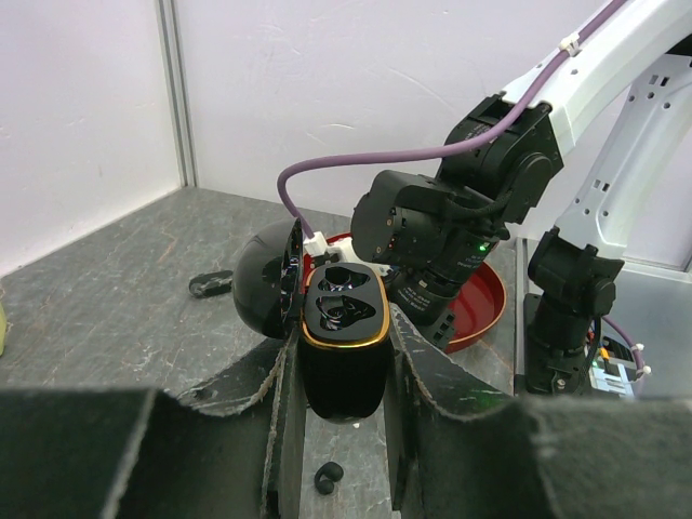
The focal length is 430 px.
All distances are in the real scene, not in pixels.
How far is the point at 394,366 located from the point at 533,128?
0.263 metres

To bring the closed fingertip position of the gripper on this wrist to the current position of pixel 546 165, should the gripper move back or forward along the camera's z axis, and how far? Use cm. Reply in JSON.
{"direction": "forward", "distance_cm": 16.4}

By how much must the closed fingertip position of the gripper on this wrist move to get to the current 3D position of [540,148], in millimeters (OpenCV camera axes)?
(141, -102, 163)

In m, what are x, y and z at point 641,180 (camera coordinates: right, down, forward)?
(0.281, -0.079, 0.407)

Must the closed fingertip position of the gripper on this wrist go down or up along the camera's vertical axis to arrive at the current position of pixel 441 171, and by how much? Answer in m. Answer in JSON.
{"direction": "up", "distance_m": 0.094}

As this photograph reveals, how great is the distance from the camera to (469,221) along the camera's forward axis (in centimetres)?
32.9

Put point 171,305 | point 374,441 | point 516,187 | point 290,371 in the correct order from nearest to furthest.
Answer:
point 290,371 → point 516,187 → point 374,441 → point 171,305

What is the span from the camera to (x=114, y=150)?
30.51 inches

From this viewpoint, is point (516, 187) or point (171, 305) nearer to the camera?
point (516, 187)

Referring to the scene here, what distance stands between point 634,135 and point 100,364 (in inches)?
23.72

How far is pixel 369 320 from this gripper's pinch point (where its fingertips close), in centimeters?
3.0

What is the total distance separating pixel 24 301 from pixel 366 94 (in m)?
0.620

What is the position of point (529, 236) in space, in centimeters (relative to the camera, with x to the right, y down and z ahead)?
(33.6, -4.7, 80.3)

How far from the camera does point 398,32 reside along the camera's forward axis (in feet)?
2.314

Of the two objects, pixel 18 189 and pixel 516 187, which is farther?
pixel 18 189

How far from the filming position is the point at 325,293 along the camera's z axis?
0.129 metres

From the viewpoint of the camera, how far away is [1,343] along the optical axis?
18.22 inches

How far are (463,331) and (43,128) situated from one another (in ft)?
2.275

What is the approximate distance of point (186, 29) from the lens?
821mm

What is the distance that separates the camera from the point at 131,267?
639mm

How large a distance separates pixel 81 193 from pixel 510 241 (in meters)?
0.779

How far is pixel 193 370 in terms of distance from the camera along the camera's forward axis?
469 millimetres

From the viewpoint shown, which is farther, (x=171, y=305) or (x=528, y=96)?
(x=171, y=305)

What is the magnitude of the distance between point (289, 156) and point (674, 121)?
655 mm

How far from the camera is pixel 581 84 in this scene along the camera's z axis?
313 millimetres

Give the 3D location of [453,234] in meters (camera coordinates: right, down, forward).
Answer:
(0.081, -0.022, 0.339)

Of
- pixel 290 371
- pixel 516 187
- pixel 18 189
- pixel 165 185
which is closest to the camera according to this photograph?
pixel 290 371
